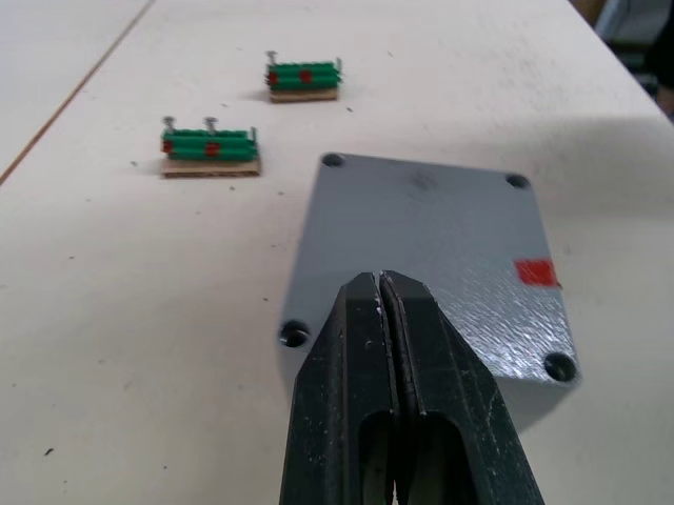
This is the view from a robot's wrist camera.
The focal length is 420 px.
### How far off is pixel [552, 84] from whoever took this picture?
11.6in

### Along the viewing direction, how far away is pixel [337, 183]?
5.3in

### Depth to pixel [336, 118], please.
10.0in

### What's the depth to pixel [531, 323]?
4.1in

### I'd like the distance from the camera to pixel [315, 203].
5.0in

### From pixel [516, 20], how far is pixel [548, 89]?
4.5in

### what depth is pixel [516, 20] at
14.3in

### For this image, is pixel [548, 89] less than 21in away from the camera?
yes

